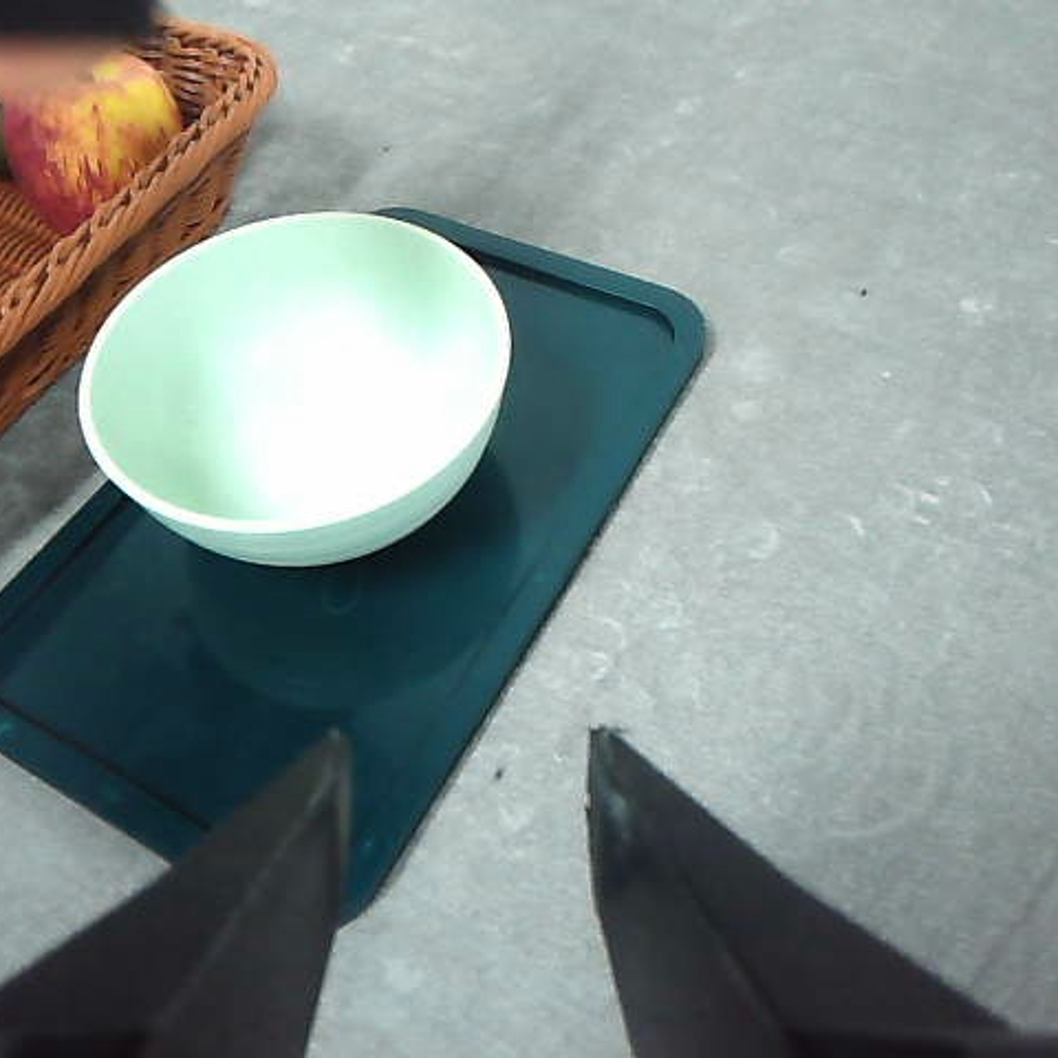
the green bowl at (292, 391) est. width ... 125 millimetres
